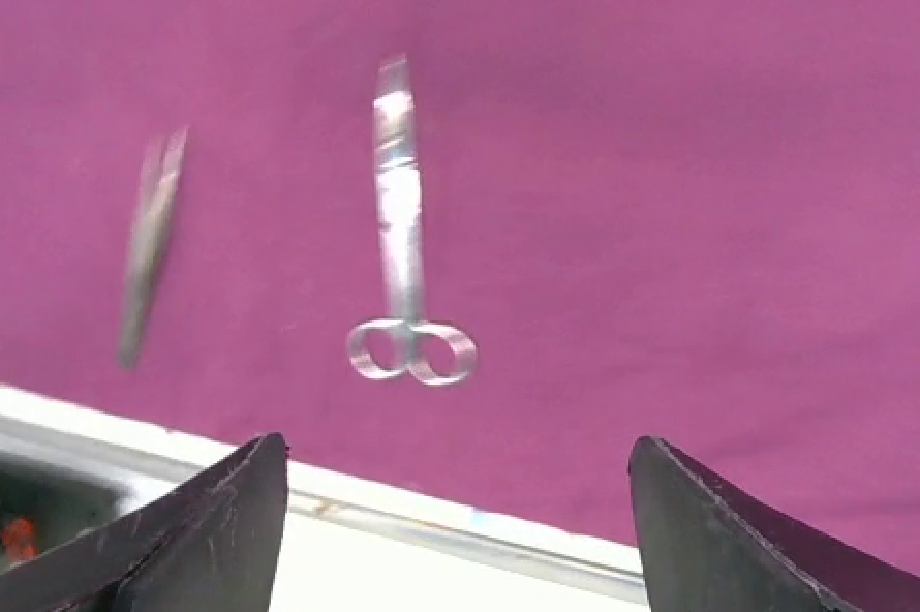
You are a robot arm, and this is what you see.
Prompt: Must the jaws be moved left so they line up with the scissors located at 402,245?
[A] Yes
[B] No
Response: [A]

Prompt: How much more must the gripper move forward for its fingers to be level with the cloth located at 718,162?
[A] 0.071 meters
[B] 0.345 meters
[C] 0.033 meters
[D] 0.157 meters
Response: [D]

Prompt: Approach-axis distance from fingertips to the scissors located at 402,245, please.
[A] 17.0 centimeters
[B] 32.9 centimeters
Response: [A]

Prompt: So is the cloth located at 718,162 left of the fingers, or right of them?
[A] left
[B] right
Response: [B]

